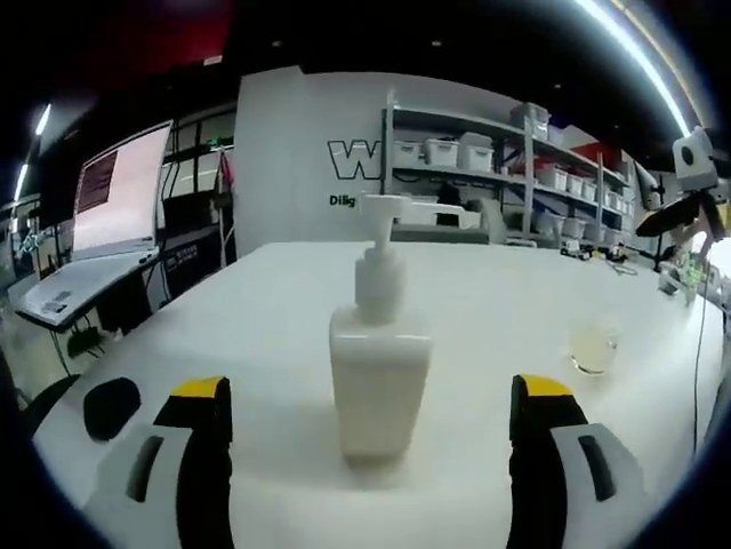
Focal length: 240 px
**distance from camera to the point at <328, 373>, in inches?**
10.3in.

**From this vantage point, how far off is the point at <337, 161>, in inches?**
98.5in.

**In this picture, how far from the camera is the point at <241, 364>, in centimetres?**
26.0cm.

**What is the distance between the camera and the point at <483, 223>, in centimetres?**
239.7cm.

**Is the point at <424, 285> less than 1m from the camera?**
Yes.

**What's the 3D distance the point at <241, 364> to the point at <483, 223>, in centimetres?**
263.7cm.

